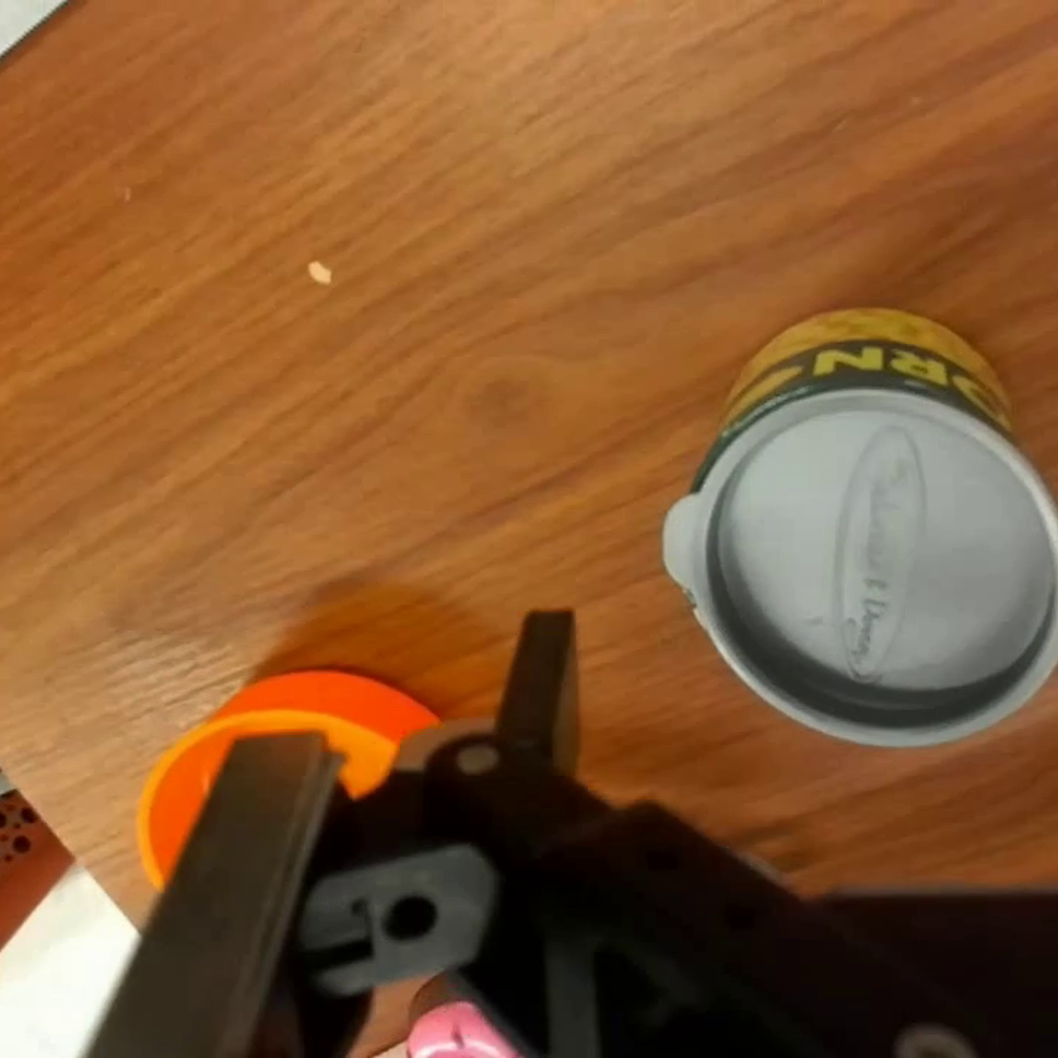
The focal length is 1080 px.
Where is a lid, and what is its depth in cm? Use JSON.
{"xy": [867, 538], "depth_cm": 18.0}
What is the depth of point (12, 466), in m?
0.283
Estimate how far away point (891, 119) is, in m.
0.209
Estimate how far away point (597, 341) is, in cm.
23.8
